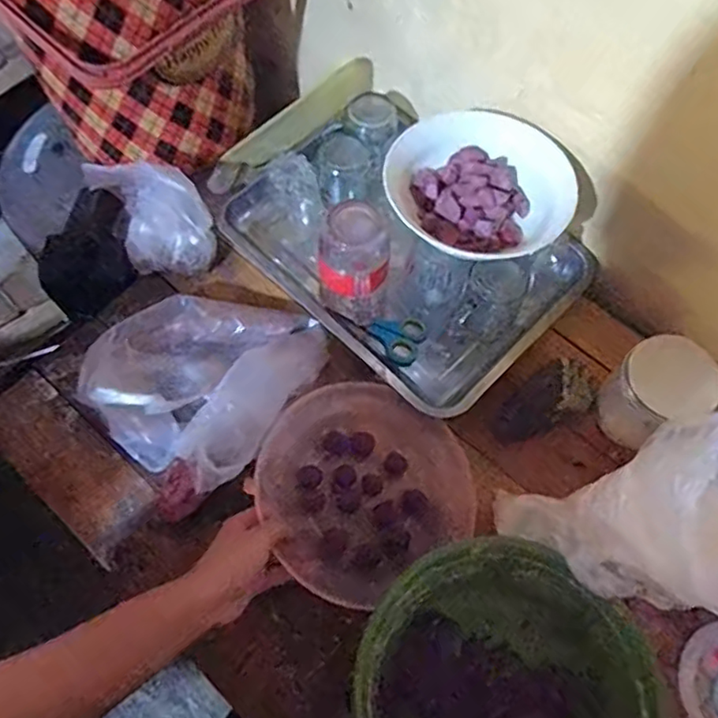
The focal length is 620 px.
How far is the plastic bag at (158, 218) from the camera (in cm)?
72.2
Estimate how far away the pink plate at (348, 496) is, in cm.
61.8
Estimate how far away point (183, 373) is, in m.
0.591
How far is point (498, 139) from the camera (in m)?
0.620
